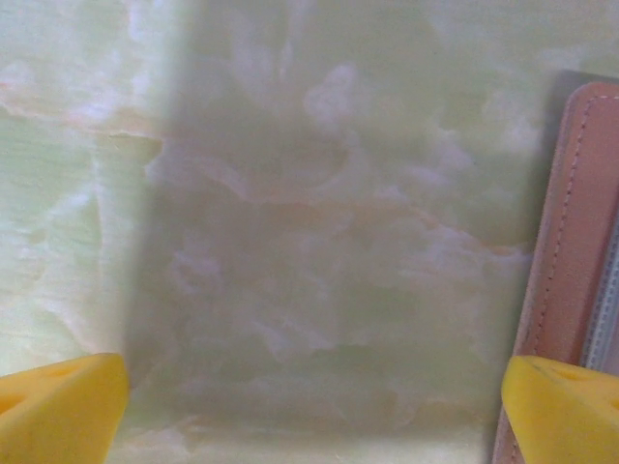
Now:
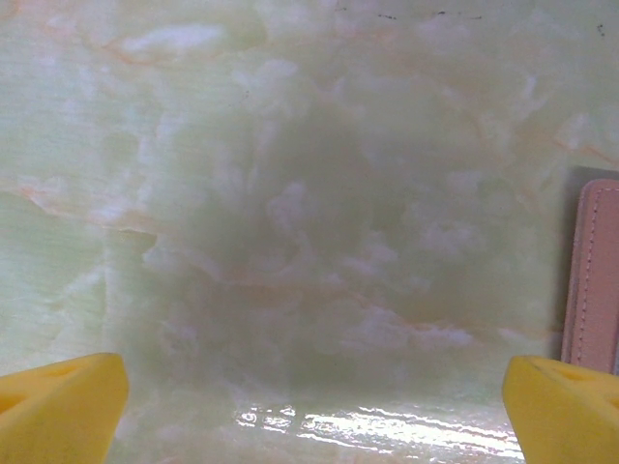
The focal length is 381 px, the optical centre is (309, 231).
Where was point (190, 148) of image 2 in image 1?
[198, 19]
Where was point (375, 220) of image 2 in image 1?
[446, 115]
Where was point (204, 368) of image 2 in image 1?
[231, 309]
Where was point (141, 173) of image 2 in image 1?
[135, 56]
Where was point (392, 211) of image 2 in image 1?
[468, 102]
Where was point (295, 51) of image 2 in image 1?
out of view
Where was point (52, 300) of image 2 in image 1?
[30, 229]
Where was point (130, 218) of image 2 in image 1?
[123, 119]
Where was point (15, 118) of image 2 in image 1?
out of view
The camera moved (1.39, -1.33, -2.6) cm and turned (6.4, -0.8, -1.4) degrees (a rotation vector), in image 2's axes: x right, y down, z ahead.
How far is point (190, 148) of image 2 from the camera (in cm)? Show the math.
Match in image 1: (198, 19)
Lens distortion: small
Without the rotation = (198, 19) rotated by (-6.4, 0.8, 1.4) degrees = (214, 70)
Shift in y = 70 − 148 = -78 px
Pixels from centre = 70 − 231 = -161 px
Depth = (focal length × move down − pixels from centre × move ahead) / shift = (381 × (-1.33) − (-161) × (-2.6)) / (-78) = (-506.73 − 418.6) / (-78) = -925.33 / (-78) = 11.9 cm
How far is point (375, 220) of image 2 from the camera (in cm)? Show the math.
Match in image 1: (446, 115)
Lens distortion: small
Without the rotation = (446, 115) rotated by (-6.4, 0.8, 1.4) degrees = (451, 163)
Shift in x = 451 − 375 = 76 px
Pixels from centre = 451 − 309 = 142 px
Depth = (focal length × move right − pixels from centre × move ahead) / shift = (381 × 1.39 − 142 × (-2.6)) / 76 = (529.59 − (-369.2)) / 76 = 898.79 / 76 = 11.8 cm
